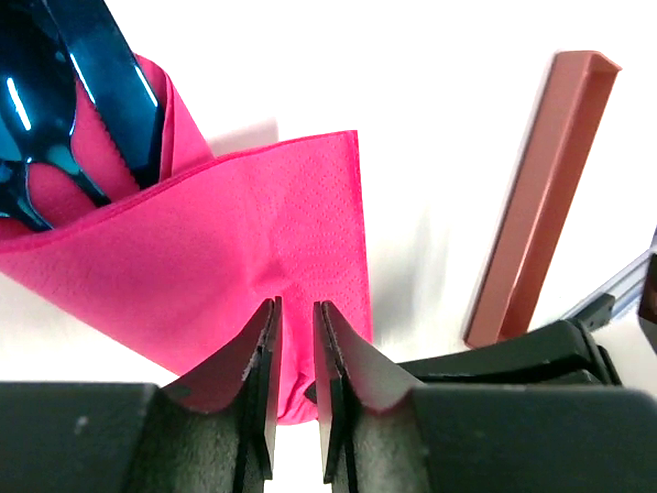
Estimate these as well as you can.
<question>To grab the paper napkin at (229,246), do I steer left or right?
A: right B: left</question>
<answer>B</answer>
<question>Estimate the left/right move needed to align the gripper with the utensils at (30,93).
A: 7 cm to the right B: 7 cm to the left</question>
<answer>B</answer>
